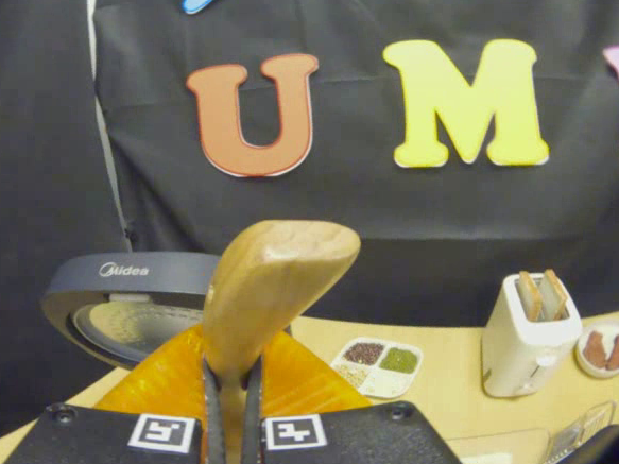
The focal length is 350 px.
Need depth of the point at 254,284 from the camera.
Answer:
8.5 centimetres
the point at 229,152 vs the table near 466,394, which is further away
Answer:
The point at 229,152
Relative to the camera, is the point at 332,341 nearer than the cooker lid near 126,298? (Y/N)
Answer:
N
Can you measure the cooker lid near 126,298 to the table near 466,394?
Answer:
58.4 centimetres
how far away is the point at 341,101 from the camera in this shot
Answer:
71.3 centimetres
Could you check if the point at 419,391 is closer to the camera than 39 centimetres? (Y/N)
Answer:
N
